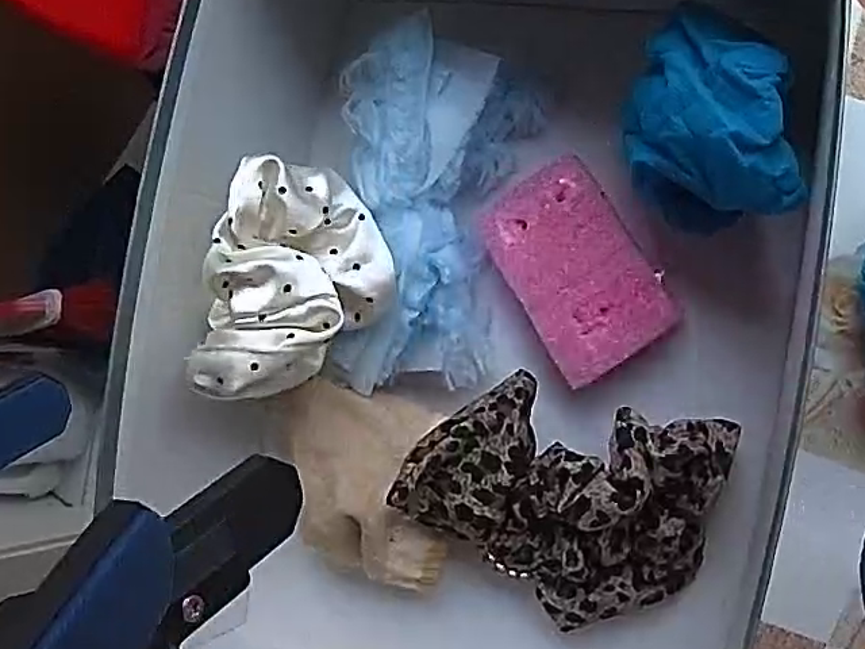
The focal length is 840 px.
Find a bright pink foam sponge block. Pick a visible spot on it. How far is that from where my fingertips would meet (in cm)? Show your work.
Where the fingertips would meet: at (518, 498), depth ≈ 12.9 cm
Bright pink foam sponge block: at (566, 256), depth ≈ 28.2 cm
Forward = object depth − fingertip depth = 28.2 − 12.9 = 15.3 cm
Right of the fingertips ≈ 1.8 cm
Down from the fingertips ≈ -4.1 cm
Total distance = √(forward² + right² + down²) = √(15.3² + 1.8² + (-4.1)²) = 15.9 cm
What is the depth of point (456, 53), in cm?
28.8
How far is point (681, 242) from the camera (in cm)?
29.1
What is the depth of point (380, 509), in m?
0.264
